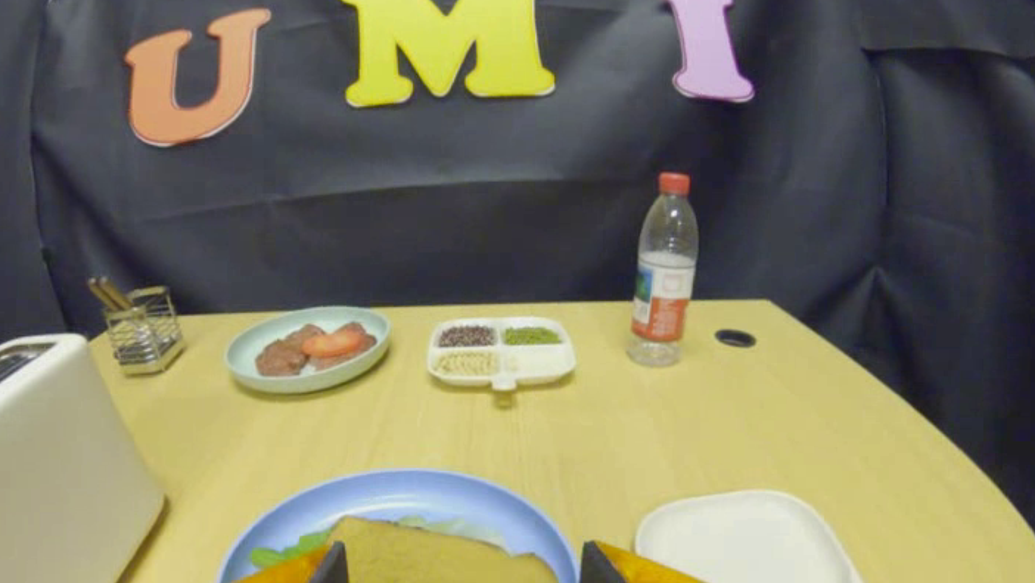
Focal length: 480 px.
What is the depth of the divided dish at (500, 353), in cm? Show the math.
Actual span ≈ 17.0 cm
Edge pixels: (426, 355), (575, 355)
Span in the image = 575 - 426 = 149 px
Depth = focal length × actual span / span in the image = 480 × 17.0 / 149 = 54.8 cm
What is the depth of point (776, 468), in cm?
33.4
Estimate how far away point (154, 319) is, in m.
0.528
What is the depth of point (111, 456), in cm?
23.8
